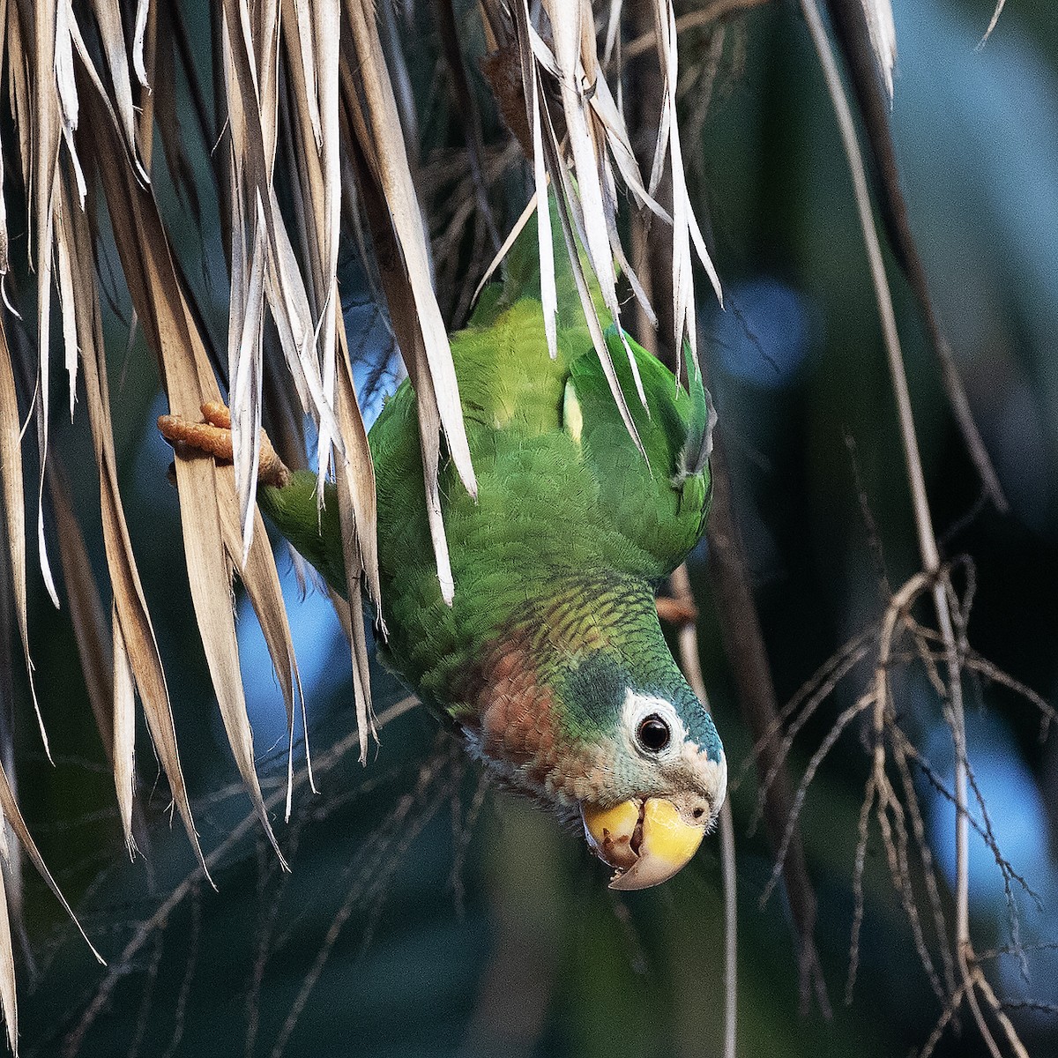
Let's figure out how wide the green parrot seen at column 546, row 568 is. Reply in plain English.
0.127 m wide.
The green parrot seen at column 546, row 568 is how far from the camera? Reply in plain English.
0.528 m or so.
